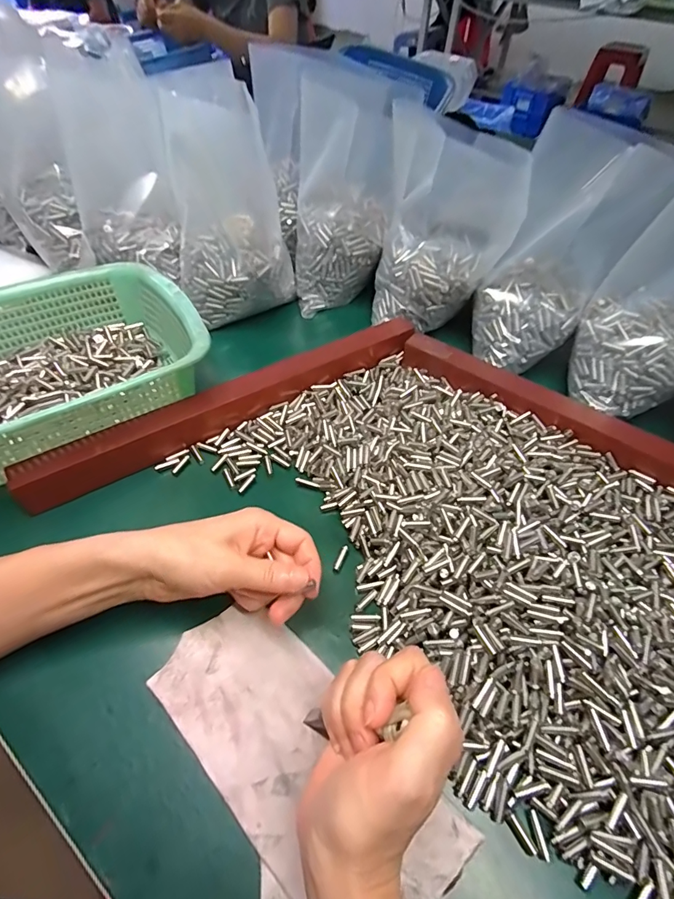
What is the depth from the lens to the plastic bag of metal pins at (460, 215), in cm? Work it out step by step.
Edge pixels: (447, 120), (425, 332)
Actual size across the line of sight ~ 22.9 cm
Size in pixels = sqrt((447 - 425)**2 + (332 - 120)**2) = 213 px
Focal length ~ 430 px
Depth = focal length * actual size / size in pixels = 430 * 22.9 / 213 = 46.2 cm
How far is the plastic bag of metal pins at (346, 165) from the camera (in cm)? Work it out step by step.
Edge pixels: (255, 44), (314, 315)
Actual size across the line of sight ~ 33.2 cm
Size in pixels = sqrt((314 - 255)**2 + (315 - 44)**2) = 277 px
Depth = focal length * actual size / size in pixels = 430 * 33.2 / 277 = 51.5 cm
